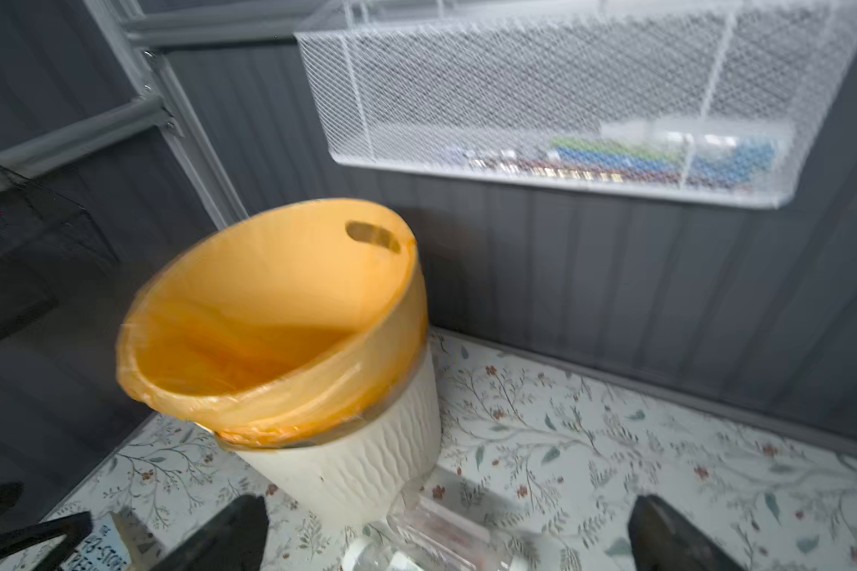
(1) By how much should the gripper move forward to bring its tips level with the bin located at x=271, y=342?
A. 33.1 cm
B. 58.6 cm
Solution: A
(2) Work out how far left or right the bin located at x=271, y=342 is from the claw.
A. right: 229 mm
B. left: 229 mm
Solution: B
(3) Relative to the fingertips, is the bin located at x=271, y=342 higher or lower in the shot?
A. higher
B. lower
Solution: A
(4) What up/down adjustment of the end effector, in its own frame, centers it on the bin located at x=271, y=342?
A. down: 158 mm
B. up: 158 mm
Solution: A
